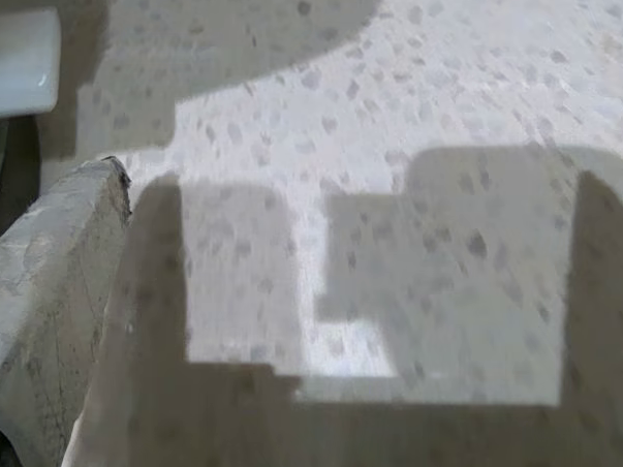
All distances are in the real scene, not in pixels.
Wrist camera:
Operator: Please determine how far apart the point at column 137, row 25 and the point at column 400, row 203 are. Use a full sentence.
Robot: The point at column 137, row 25 and the point at column 400, row 203 sit about 7.5 centimeters from each other.
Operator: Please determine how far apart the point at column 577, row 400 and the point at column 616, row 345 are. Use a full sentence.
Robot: The point at column 577, row 400 and the point at column 616, row 345 sit about 1.3 centimeters from each other.
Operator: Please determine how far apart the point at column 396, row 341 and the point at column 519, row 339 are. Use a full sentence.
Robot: The point at column 396, row 341 and the point at column 519, row 339 sit about 2.3 centimeters from each other.
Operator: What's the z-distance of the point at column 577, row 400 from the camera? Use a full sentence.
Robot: The camera is separated from the point at column 577, row 400 by 12.2 centimeters.
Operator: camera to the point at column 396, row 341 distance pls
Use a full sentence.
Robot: Measured from the camera, the point at column 396, row 341 is 12.8 centimeters away.
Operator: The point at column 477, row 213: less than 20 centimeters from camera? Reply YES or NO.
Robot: YES
